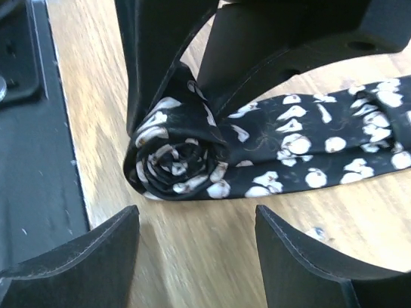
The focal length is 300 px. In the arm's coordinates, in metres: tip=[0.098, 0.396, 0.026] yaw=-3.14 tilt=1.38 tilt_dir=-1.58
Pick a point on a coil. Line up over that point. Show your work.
Coil: pixel (177, 163)
Where the gripper would land: (195, 222)
Error right in the picture ≈ -0.009 m
Error up in the picture ≈ 0.019 m
Picture right, in the arm's axes = (cos(yaw), sin(yaw)) = (cos(-3.14), sin(-3.14)) = (-1.000, -0.002)
Picture up, in the arm's axes = (-sin(yaw), cos(yaw)) = (0.002, -1.000)
Move = error right × picture right + error up × picture up = -0.009 × (-1.000, -0.002) + 0.019 × (0.002, -1.000) = (0.009, -0.019) m
Goal = tip + move = (0.098, 0.396) + (0.009, -0.019) = (0.107, 0.377) m
Distance to move = √(0.009² + (-0.019)²) = 0.021 m
Lined up already (within 0.02 m)? 0.021 ≥ 0.02, so no
